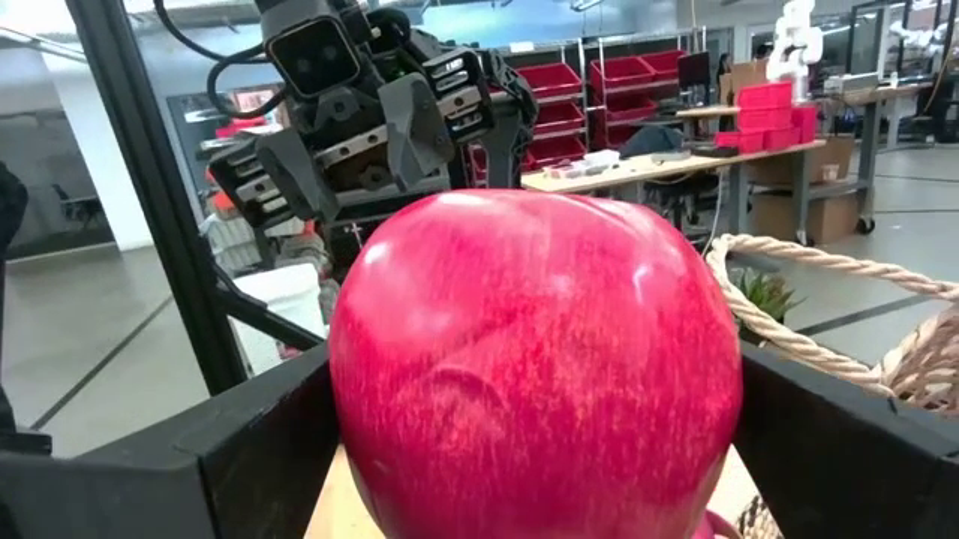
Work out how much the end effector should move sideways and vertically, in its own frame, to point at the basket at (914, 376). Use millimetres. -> right 245 / down 101
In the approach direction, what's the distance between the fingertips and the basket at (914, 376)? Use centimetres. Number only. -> 14.8
